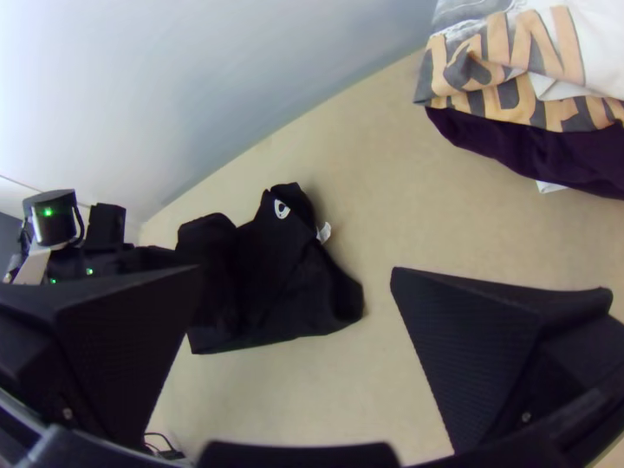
The small label at (324, 231) and the spot at pixel (471, 222): which of them is farther from the lens? Return JSON.
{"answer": "small label at (324, 231)"}

quick q: the spot at pixel (514, 46) under 30 cm from the cam? Return JSON.
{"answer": true}

Which is the more distant of the spot at pixel (278, 158) and the spot at pixel (407, 73)? Return JSON.
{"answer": "spot at pixel (278, 158)"}

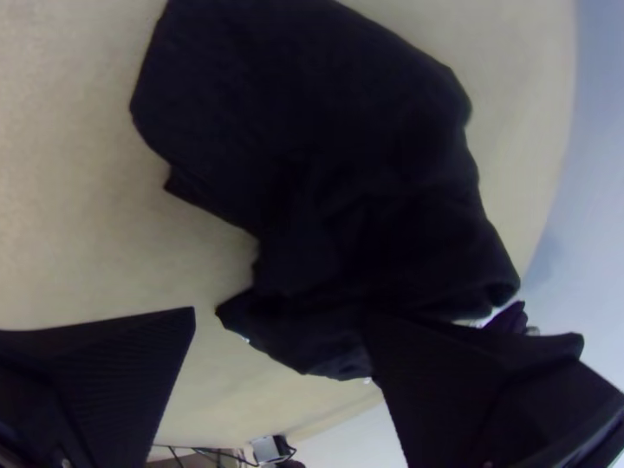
quick q: the dark cloth at (324, 165) under 6.2 cm from the cam? Return JSON.
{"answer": false}

Which is the more distant of the spot at pixel (100, 185) and the spot at pixel (157, 214)? Return JSON.
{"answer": "spot at pixel (157, 214)"}

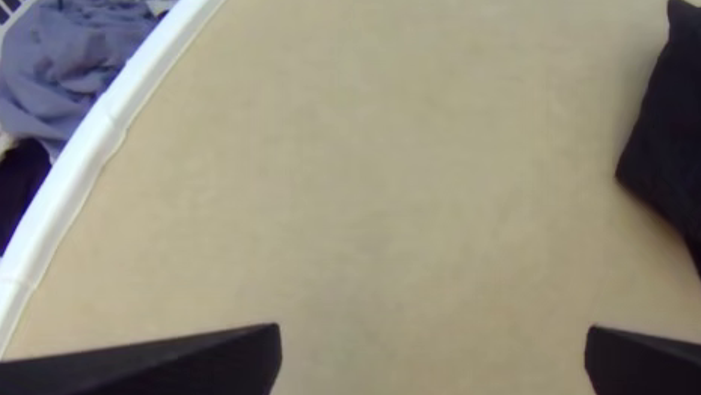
quick q: the spot at pixel (561, 26) under 20 cm from the cam? Return JSON.
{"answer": false}

Which is the more distant of the spot at pixel (263, 382) and the spot at pixel (125, 270)? Return JSON.
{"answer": "spot at pixel (125, 270)"}

